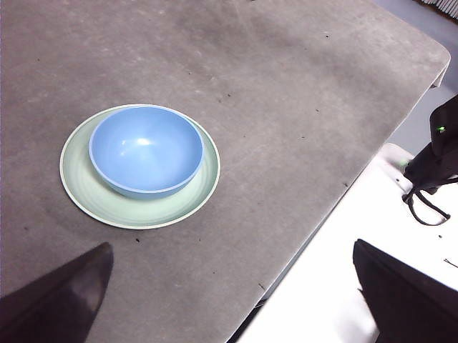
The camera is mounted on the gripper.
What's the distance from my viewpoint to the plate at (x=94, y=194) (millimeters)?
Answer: 406 millimeters
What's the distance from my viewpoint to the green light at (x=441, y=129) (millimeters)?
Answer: 467 millimeters
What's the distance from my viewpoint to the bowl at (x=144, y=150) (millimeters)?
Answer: 456 millimeters
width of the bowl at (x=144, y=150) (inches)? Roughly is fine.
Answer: 6 inches
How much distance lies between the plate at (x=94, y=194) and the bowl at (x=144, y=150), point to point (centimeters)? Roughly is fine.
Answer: 9 centimeters
